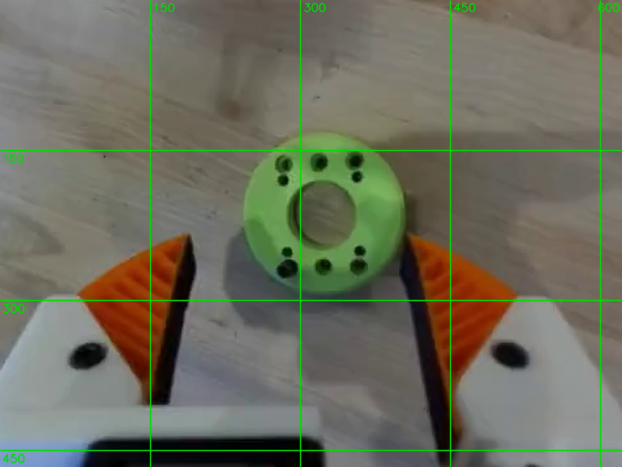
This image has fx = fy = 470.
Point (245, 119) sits 11 inches from the camera.
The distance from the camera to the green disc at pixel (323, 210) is 11 inches.
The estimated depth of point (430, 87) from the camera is 10 inches.
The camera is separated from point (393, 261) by 11 inches.
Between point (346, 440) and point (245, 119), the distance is 8 inches.
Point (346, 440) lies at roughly 11 inches from the camera.
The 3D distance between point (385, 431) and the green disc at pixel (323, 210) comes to 5 inches.
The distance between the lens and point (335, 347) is 11 inches.
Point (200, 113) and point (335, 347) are 6 inches apart.
